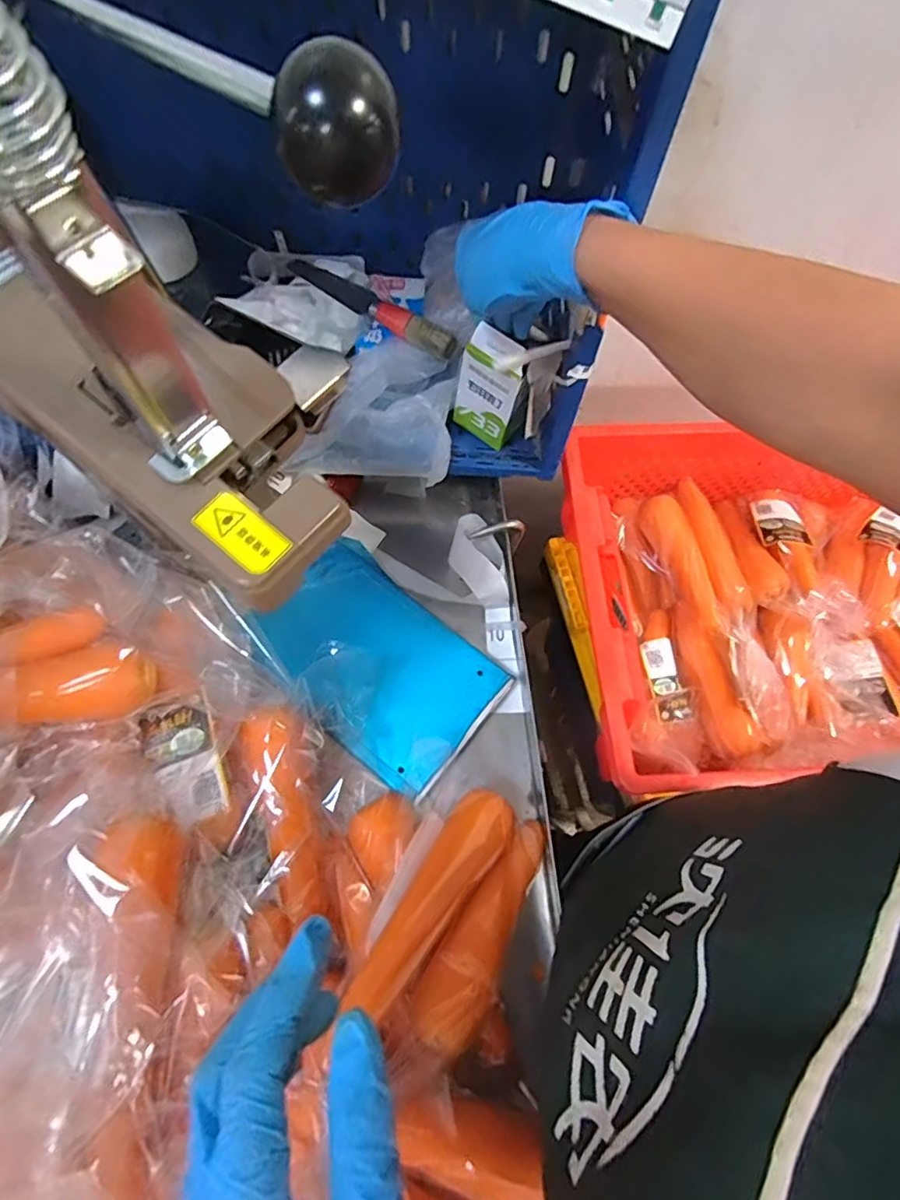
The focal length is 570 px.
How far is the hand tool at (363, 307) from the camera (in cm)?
56.0
